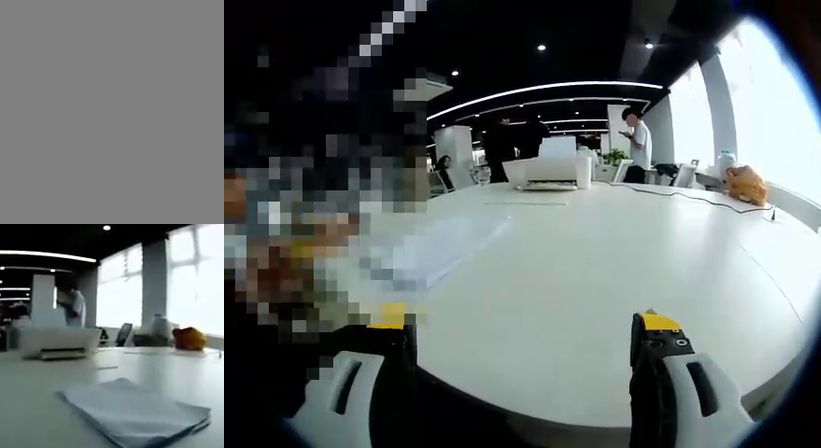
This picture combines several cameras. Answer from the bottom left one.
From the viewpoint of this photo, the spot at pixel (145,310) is 349cm away.
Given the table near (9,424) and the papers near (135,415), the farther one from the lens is the papers.
